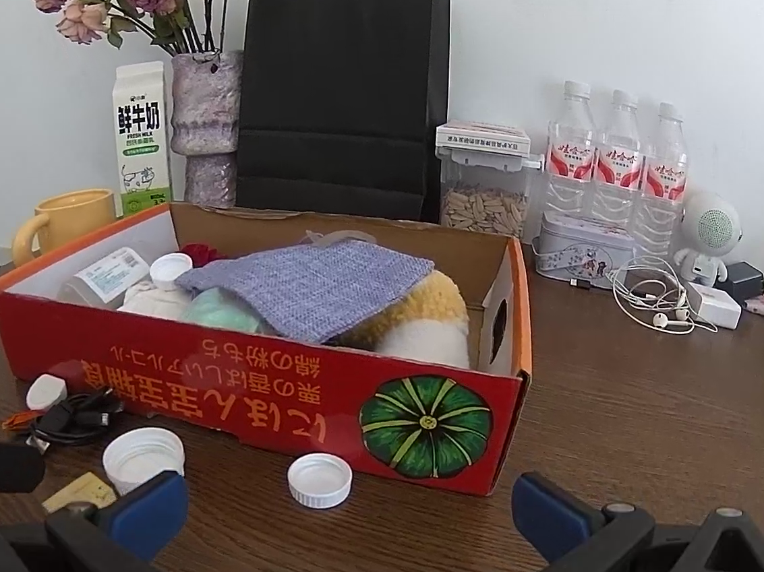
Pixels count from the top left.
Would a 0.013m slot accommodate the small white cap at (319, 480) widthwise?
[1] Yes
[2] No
2
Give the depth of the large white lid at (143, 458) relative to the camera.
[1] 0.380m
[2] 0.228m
2
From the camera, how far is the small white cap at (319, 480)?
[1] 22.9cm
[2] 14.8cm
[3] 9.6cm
1
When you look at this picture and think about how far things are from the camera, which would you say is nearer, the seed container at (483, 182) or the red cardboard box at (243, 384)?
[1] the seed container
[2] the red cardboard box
2
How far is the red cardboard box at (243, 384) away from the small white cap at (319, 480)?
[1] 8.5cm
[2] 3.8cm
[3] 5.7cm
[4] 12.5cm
3
